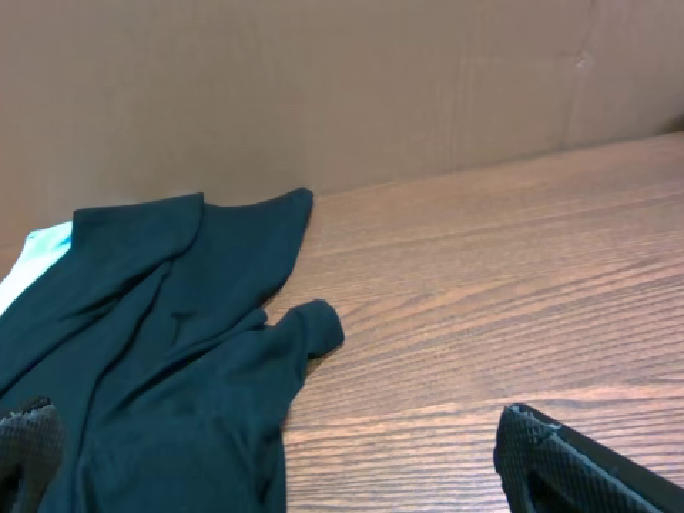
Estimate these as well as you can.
Compute the lateral displacement of the cloth near [133, 337] from the center of the fingertips. Measure in millimeters. No need to be exact. Return JSON. Count right as positive.
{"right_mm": -113}

Project the fingertip-to-cloth near [133, 337] vector onto the approach axis: how long is it? Measure in millimeters. No need to be exact. Return JSON.
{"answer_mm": 224}

